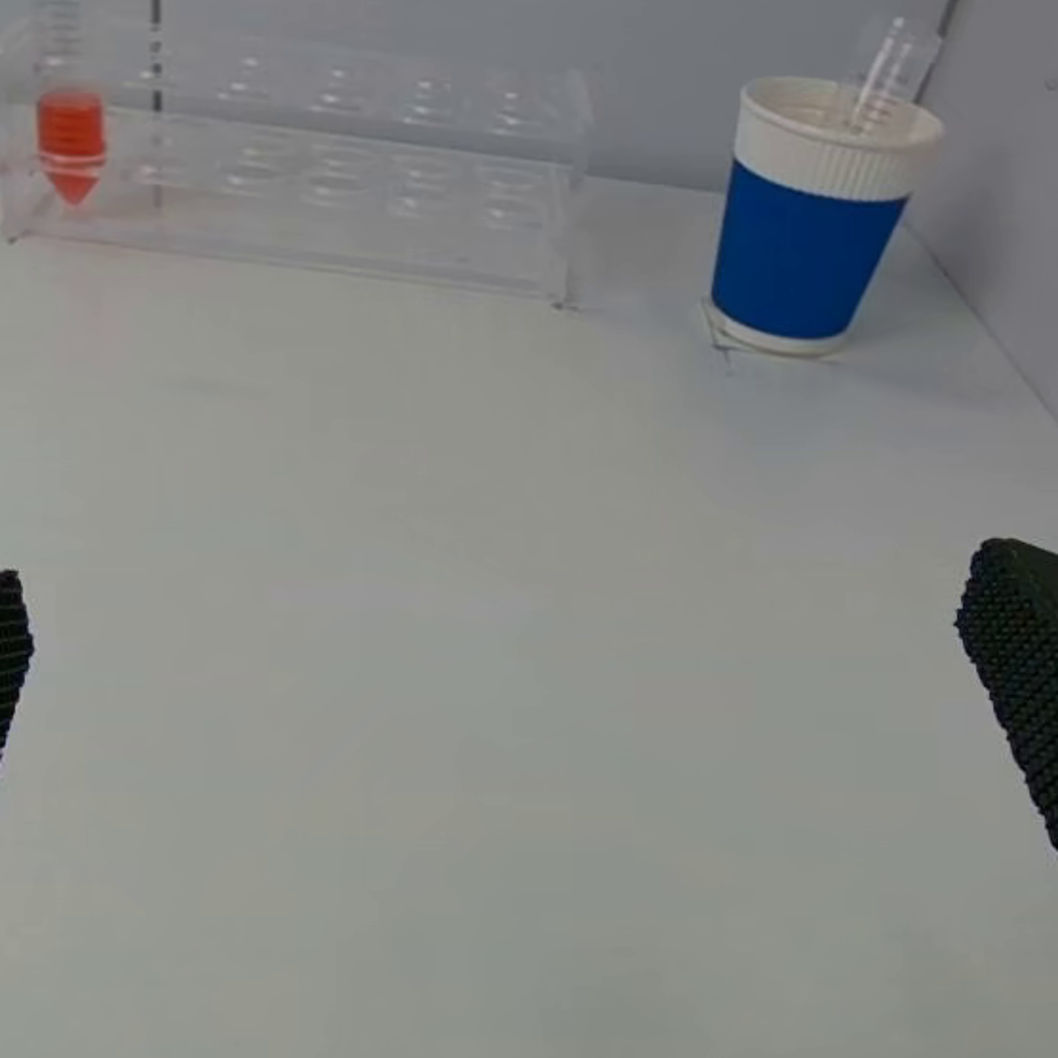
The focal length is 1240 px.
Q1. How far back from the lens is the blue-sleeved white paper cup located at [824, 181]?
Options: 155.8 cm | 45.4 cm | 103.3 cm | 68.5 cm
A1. 45.4 cm

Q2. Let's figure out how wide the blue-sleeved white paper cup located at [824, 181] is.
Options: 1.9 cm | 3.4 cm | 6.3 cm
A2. 6.3 cm

